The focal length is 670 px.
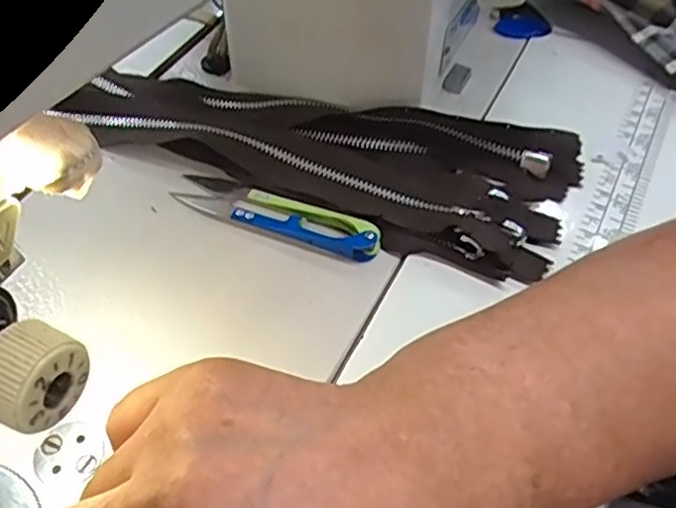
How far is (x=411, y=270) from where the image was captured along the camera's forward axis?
0.30 metres

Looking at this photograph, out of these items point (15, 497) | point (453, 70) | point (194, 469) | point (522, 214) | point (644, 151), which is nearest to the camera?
point (194, 469)

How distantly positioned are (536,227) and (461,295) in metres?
0.05

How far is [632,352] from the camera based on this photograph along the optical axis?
0.21m

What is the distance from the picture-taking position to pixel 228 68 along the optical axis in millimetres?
381

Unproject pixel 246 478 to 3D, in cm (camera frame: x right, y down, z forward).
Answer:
(-2.4, 5.8, 17.4)

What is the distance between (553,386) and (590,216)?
142 millimetres

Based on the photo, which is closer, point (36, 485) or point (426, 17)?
point (36, 485)

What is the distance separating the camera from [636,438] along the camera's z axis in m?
0.21

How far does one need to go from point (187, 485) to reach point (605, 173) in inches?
10.29

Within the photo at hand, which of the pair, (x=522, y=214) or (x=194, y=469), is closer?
(x=194, y=469)

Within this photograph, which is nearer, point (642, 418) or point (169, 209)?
point (642, 418)

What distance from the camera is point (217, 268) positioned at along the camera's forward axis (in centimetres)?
30.4

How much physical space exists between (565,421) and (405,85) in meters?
0.20

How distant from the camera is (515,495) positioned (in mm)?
191

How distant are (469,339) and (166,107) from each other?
21.6 cm

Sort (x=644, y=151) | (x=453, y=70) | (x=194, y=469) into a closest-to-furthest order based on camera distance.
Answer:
(x=194, y=469)
(x=644, y=151)
(x=453, y=70)

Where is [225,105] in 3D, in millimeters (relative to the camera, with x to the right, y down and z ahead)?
(-60, -79, 359)

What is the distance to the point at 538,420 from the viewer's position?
197 millimetres

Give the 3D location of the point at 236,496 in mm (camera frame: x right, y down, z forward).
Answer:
(-26, 61, 170)

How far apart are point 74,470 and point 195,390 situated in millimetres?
84

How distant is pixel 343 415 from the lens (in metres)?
0.20

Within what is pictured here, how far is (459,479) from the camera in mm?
190
